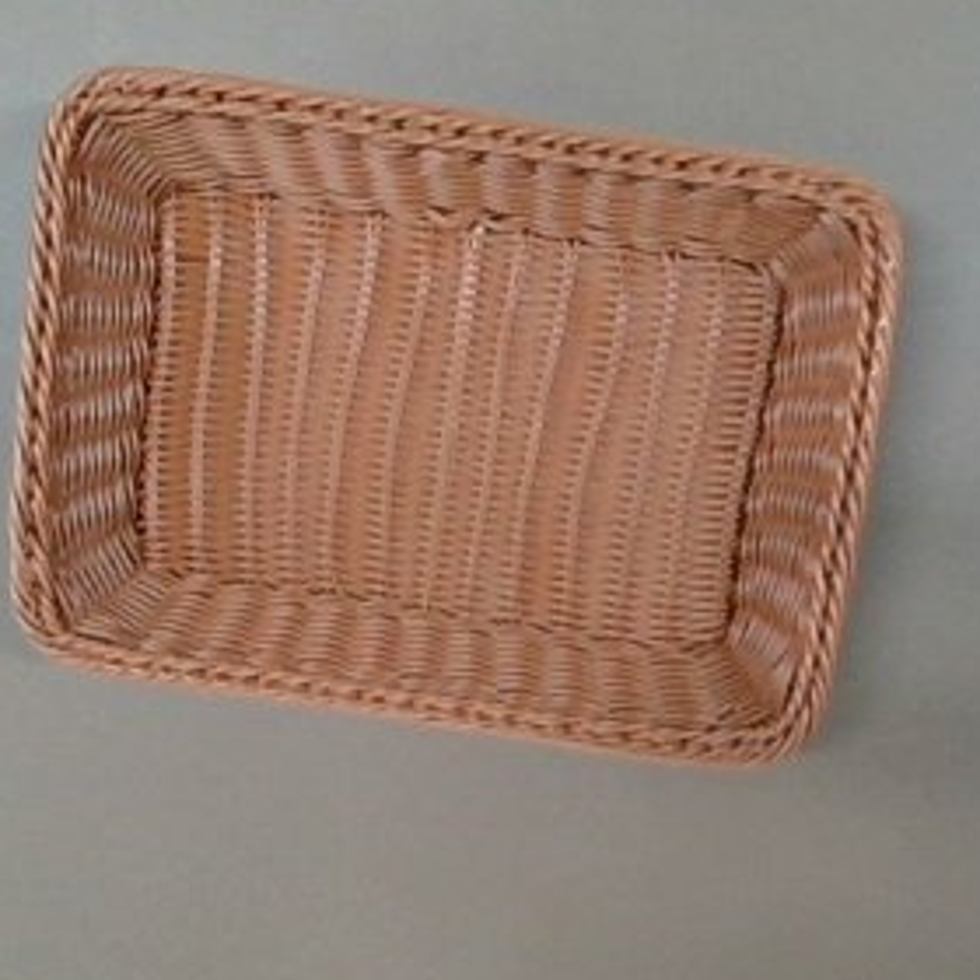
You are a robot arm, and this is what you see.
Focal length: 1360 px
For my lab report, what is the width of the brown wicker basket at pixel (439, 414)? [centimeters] I'd put it at 24.4cm.
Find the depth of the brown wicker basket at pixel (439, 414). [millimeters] Estimated at 606mm.
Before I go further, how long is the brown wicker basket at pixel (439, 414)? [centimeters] 34.4cm.
